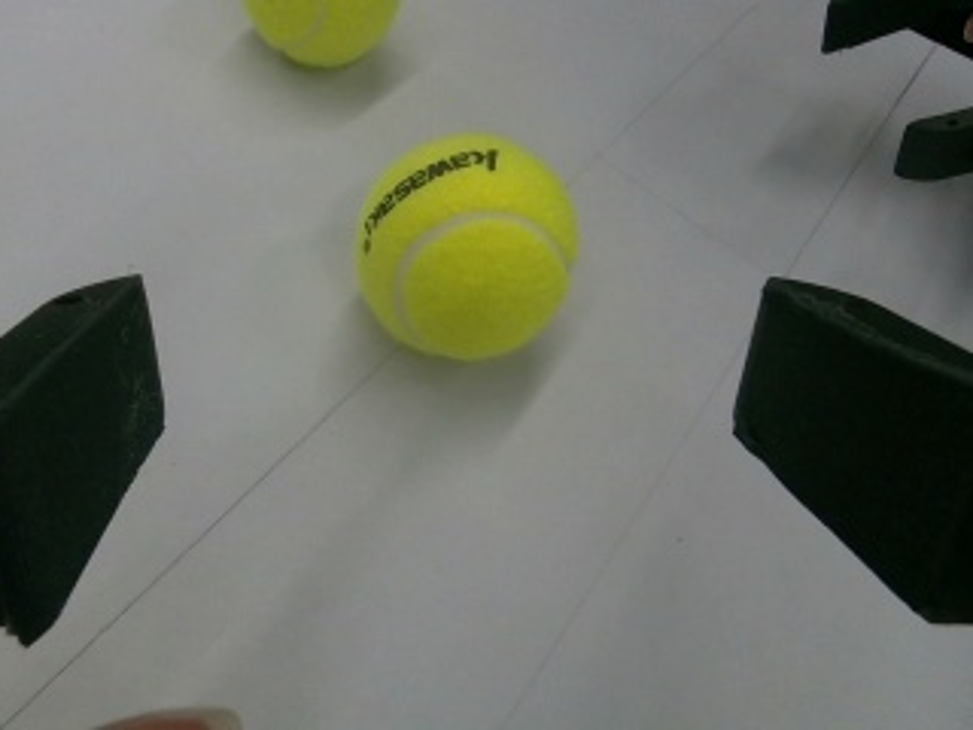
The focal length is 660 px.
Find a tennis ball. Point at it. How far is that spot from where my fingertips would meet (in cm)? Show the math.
Where the fingertips would meet: at (436, 336), depth: about 10.8 cm
Tennis ball: at (466, 235), depth: about 17.2 cm
Ahead = object depth - fingertip depth = 17.2 - 10.8 = 6.4 cm
Right of the fingertips: about 1.1 cm
Down from the fingertips: about -2.9 cm
Distance = sqrt(ahead^2 + right^2 + down^2) = sqrt(6.4^2 + 1.1^2 + (-2.9)^2) = 7.1 cm
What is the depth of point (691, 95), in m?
0.322
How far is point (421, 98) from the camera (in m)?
0.284
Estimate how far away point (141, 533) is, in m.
0.176
